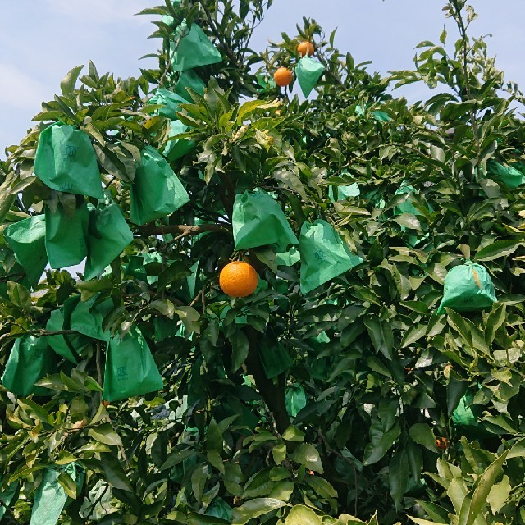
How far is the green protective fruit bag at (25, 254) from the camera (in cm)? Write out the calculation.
Edges: (29, 217), (34, 287)
True size ≈ 18.0 cm
Apparent size = √((34 − 29)² + (287 − 217)²) = 70 px
Focal length ≈ 610 px
Distance = focal length × true size ÷ apparent size = 610 × 18.0 ÷ 70 = 156.9 cm
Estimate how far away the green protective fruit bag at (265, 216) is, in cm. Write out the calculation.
Edges: (233, 240), (297, 240)
True size ≈ 15.9 cm
Apparent size = 297 − 233 = 64 px
Distance = focal length × true size ÷ apparent size = 610 × 15.9 ÷ 64 = 151.5 cm
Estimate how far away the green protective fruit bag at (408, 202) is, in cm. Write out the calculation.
Edges: (404, 180), (404, 213)
True size ≈ 11.6 cm
Apparent size = 213 − 180 = 33 px
Distance = focal length × true size ÷ apparent size = 610 × 11.6 ÷ 33 = 214.4 cm
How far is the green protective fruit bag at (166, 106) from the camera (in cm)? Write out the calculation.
Edges: (149, 100), (176, 118)
True size ≈ 10.6 cm
Apparent size = √((176 − 149)² + (118 − 100)²) = 32 px
Distance = focal length × true size ÷ apparent size = 610 × 10.6 ÷ 32 = 202.1 cm
